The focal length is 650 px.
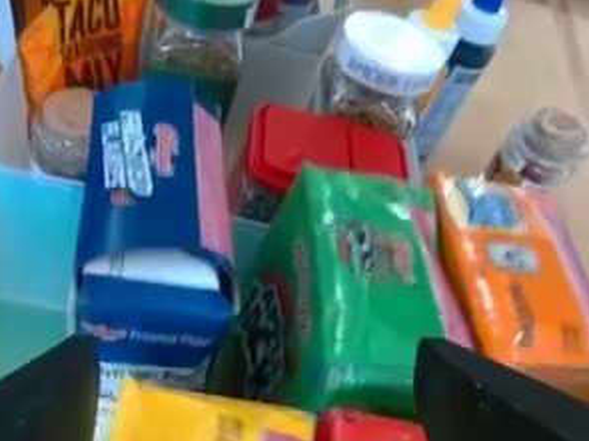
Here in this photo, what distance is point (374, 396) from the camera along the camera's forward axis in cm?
14.4

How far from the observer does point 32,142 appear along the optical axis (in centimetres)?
26.7

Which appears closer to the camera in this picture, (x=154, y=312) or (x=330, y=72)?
(x=154, y=312)

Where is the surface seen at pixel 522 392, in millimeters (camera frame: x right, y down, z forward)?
(29, 22, 87)

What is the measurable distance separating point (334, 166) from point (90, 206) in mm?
123

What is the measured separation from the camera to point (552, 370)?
0.159 metres

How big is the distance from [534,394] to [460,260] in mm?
93

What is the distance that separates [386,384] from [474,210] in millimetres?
67

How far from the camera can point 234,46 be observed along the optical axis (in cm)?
27.8

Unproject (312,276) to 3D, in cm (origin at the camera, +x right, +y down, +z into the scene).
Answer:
(0.4, 1.4, 16.8)

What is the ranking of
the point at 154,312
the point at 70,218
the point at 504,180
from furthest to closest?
1. the point at 504,180
2. the point at 70,218
3. the point at 154,312

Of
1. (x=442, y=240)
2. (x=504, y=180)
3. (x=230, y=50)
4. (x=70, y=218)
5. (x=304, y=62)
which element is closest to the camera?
(x=442, y=240)

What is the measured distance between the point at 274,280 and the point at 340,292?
1.72 inches

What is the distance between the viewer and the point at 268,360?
0.187 meters

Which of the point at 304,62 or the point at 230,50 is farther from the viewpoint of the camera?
the point at 304,62

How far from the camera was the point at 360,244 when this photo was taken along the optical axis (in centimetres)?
16.8

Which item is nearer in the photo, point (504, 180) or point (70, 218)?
point (70, 218)

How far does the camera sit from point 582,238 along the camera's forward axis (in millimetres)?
416

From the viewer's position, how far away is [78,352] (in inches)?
3.65

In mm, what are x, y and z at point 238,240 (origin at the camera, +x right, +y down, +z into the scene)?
(-21, 7, 237)

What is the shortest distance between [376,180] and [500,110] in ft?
1.080

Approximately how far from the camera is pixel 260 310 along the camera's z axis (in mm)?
205
